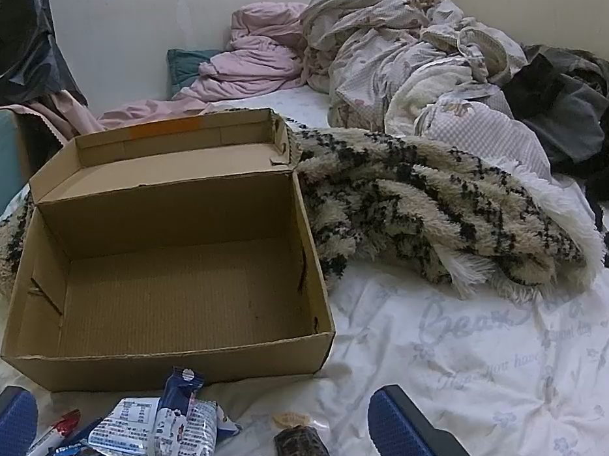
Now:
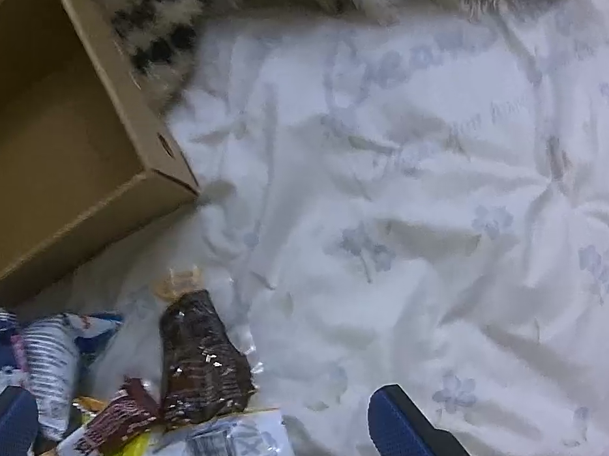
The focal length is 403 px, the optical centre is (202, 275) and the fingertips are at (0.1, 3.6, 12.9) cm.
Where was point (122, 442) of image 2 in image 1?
out of view
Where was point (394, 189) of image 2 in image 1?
[447, 396]
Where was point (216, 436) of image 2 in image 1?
out of view
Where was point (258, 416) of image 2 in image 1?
out of view
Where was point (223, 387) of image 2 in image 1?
out of view
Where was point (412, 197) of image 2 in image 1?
[458, 401]
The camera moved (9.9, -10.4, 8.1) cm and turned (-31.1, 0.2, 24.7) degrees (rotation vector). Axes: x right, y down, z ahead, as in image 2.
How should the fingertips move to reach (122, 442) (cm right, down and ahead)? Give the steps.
In image 1: out of view, so can't triangulate
Depth by eye ≈ 18.6 cm
Right of the camera ≈ -4.0 cm
Down from the camera ≈ 8.3 cm
From the fingertips = (right, down, depth) - fingertips = (-4.0, 8.3, 18.6) - (0.1, 3.6, 12.9) = (-4.1, 4.7, 5.7) cm
Between the fingers? no
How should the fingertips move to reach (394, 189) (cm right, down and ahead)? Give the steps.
In image 1: (447, 396)
Lens distortion: too large to triangulate
Depth by eye ≈ 20.2 cm
Right of the camera ≈ 10.6 cm
Down from the camera ≈ -4.8 cm
From the fingertips = (right, down, depth) - fingertips = (10.6, -4.8, 20.2) - (0.1, 3.6, 12.9) = (10.5, -8.4, 7.3) cm
Between the fingers? no
